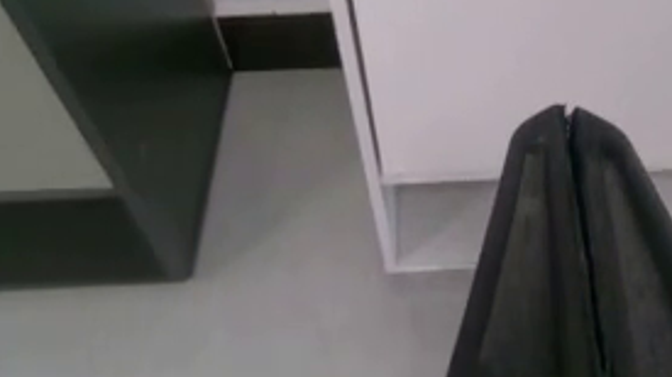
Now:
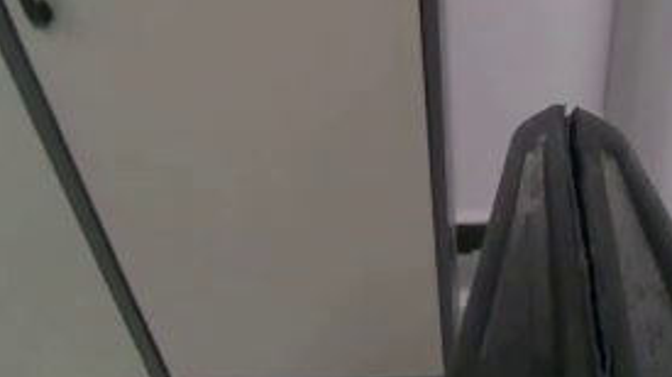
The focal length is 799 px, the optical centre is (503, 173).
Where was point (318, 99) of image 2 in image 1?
out of view
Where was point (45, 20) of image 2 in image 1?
out of view
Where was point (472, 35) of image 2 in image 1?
out of view
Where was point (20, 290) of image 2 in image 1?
out of view
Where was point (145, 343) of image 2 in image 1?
out of view
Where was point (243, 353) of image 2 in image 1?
out of view
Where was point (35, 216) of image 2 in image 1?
out of view
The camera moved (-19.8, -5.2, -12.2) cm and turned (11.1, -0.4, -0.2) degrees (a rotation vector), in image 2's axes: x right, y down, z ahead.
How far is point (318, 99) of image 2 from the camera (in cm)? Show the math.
Same point in image 1: out of view, so can't triangulate
Depth ≈ 44.2 cm
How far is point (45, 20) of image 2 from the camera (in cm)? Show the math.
Same point in image 1: out of view, so can't triangulate
Depth ≈ 41.0 cm
